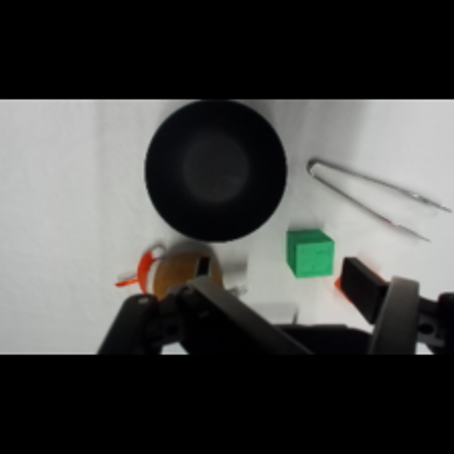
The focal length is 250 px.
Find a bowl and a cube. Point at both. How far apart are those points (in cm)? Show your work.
Bowl: pixel (215, 171), depth ≈ 35.6 cm
Cube: pixel (309, 252), depth ≈ 35.9 cm
Gap in the image plane ≈ 18.0 cm
Depth gap = 35.9 - 35.6 = 0.3 cm
Distance = √(gap in the image plane² + depth gap²) = √(18.0² + 0.3²) = 18.0 cm
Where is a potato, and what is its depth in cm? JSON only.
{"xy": [181, 270], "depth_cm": 32.9}
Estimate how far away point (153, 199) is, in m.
0.309
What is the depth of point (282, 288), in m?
0.430
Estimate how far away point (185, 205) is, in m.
0.353
